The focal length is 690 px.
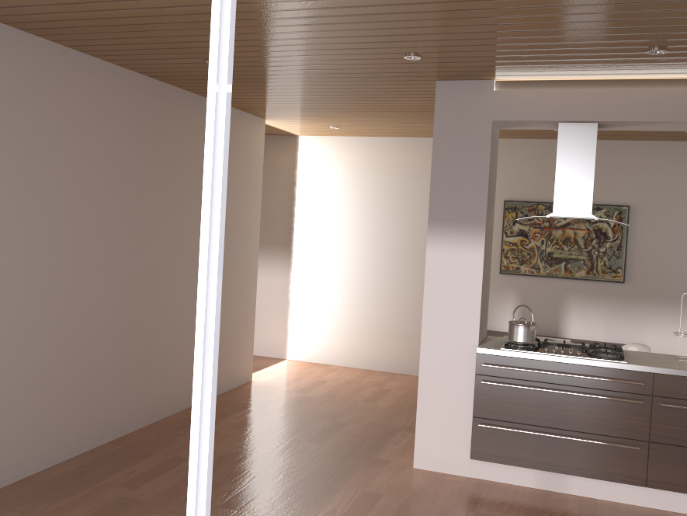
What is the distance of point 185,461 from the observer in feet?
15.6

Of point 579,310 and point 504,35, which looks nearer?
point 504,35

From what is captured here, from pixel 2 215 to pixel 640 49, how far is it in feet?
12.1

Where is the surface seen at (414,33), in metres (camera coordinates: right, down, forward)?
(0.37, -1.18, 3.60)

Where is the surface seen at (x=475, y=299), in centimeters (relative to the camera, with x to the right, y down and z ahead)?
(90, 28, 467)

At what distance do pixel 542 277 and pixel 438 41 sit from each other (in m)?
4.21

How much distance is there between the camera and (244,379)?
23.1 ft

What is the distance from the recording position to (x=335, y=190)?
8109 millimetres

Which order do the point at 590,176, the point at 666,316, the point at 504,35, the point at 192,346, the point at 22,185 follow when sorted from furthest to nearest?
1. the point at 666,316
2. the point at 192,346
3. the point at 590,176
4. the point at 22,185
5. the point at 504,35

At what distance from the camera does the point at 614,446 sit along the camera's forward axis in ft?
14.2

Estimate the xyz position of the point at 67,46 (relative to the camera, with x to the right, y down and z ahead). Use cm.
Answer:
(-175, -134, 436)

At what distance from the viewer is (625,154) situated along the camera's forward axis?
7030mm

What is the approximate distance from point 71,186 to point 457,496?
3.18 metres

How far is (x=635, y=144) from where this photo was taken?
22.9 feet

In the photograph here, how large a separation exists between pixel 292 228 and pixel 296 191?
0.44 metres

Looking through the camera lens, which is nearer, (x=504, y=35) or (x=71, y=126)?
(x=504, y=35)

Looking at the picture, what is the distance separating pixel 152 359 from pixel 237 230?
1.66m

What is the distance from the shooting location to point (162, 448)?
16.4 feet

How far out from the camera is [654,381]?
13.9 ft

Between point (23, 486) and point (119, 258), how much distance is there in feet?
5.34

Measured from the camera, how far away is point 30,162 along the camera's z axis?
4.18 m

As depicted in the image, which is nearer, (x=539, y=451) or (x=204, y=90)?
(x=539, y=451)

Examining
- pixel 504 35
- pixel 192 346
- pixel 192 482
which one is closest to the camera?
pixel 192 482
